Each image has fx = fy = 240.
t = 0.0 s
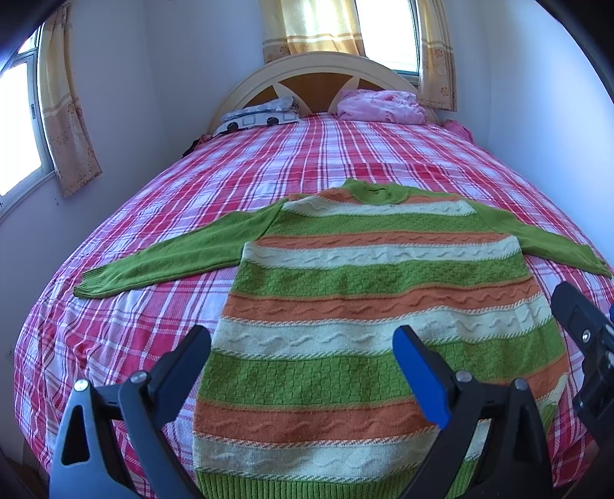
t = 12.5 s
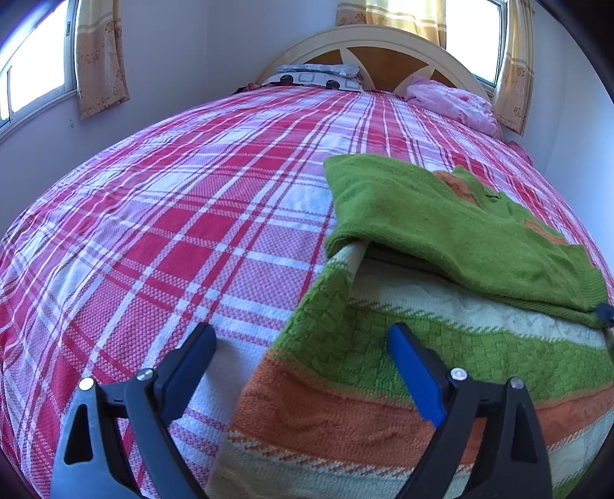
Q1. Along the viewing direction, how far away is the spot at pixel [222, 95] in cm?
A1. 155.8 cm, roughly.

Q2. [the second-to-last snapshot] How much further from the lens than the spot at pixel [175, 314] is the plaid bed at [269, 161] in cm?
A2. By about 40.5 cm.

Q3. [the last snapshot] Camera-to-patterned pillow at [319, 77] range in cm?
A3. It's roughly 106.8 cm from the lens.

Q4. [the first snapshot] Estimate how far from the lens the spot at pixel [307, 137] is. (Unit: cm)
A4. About 92.3 cm.

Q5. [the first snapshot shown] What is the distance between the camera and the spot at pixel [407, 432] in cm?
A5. I'd say 13.9 cm.

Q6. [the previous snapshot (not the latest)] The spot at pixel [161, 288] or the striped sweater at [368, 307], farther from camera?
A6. The spot at pixel [161, 288] lies farther out.

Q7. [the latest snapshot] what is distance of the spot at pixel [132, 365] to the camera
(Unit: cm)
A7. Depth: 9.3 cm.

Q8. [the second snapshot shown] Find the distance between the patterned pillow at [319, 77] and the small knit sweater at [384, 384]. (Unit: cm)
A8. Somewhere around 151.2 cm.

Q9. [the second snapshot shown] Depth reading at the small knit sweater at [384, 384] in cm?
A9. Close to 9.1 cm.

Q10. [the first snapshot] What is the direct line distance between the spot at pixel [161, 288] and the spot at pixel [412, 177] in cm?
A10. roughly 58.3 cm

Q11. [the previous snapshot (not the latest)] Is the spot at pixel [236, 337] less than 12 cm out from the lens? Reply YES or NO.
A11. NO

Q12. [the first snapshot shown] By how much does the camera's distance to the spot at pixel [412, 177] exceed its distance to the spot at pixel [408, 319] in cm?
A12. Just about 28.7 cm.

